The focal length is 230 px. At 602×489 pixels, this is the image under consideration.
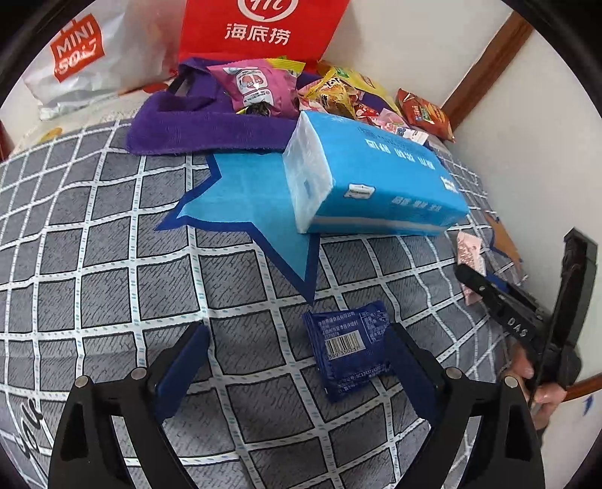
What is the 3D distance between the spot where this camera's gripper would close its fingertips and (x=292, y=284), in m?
0.024

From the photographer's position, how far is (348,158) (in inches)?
5.11

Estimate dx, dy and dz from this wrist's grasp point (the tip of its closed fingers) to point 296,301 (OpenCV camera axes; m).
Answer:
(0.000, -0.010, 0.008)

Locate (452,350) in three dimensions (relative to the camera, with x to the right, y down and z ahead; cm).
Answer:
(12.5, 7.2, 14.5)

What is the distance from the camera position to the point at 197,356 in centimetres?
9.2

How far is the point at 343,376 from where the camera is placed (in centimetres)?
11.1

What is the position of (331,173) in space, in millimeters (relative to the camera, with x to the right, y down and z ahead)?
(19, -49, 121)

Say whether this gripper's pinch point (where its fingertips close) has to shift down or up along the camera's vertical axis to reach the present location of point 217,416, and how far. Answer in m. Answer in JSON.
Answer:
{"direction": "down", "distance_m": 0.040}

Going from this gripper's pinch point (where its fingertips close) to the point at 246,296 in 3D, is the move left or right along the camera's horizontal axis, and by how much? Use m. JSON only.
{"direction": "left", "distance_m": 0.028}

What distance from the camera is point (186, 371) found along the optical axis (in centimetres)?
7.9

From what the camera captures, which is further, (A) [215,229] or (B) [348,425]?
(A) [215,229]

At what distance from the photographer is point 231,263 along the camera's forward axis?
0.449 feet

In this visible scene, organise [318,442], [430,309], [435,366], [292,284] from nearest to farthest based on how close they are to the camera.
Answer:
1. [435,366]
2. [318,442]
3. [292,284]
4. [430,309]

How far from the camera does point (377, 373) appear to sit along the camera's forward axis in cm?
11.5

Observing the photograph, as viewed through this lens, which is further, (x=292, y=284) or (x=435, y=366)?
(x=292, y=284)

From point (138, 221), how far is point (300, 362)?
13.7 centimetres

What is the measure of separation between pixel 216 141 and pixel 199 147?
14 mm

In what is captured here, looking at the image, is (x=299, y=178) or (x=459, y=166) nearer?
(x=299, y=178)

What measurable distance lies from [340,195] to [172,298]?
0.112m

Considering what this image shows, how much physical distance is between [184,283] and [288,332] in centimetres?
6.6

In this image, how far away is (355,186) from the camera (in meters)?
0.124

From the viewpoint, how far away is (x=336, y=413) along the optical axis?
10.5cm

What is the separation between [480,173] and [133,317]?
755 millimetres

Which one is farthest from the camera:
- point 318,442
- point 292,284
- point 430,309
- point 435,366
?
point 430,309

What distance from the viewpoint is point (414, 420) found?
0.383 ft

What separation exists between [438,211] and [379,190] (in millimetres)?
74

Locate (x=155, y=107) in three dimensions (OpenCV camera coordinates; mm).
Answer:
(-117, -128, 133)
